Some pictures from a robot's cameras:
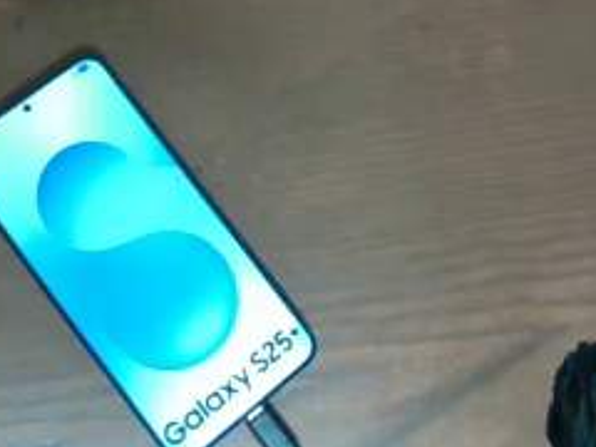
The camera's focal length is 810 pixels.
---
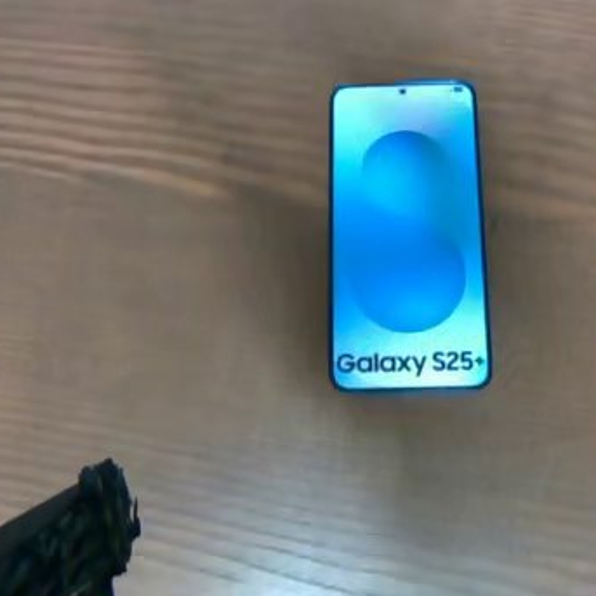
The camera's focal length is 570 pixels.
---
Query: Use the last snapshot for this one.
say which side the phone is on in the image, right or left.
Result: right
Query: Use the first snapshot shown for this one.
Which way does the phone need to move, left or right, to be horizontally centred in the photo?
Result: right
